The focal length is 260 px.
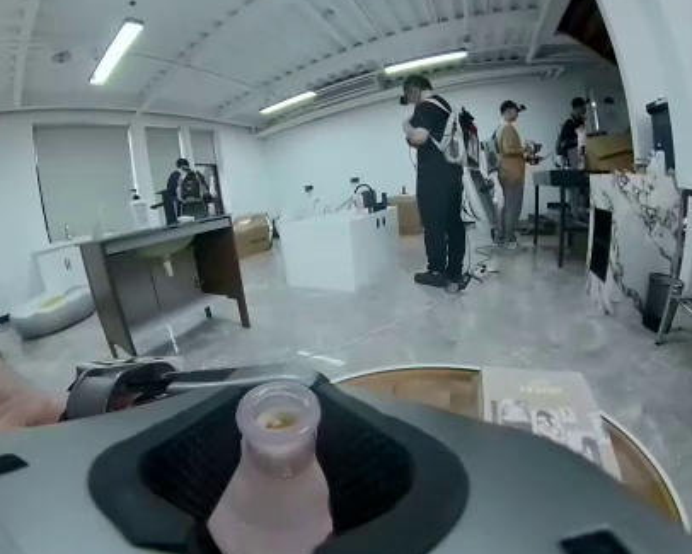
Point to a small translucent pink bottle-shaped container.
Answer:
(268,502)

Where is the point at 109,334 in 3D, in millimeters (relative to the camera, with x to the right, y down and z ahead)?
(-1318, 368, 1072)

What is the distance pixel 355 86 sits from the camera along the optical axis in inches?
159.17

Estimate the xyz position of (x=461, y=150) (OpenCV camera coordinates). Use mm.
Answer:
(832, -850, 1676)

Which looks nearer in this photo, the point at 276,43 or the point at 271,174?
the point at 276,43

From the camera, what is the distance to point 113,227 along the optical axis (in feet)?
9.59

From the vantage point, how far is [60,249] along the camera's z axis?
185.5 cm

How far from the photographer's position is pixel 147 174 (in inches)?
129.44

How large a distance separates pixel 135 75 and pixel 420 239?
15.909 ft

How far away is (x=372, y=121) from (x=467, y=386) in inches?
206.79

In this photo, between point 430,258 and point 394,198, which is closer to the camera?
point 430,258

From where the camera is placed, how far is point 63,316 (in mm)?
1479

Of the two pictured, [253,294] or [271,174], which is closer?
[253,294]

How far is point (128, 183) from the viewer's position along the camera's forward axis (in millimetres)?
3074

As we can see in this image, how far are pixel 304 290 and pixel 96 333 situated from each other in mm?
1870

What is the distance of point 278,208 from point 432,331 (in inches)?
207.99

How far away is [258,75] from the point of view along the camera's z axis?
3.29m

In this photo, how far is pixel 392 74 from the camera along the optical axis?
3.90m
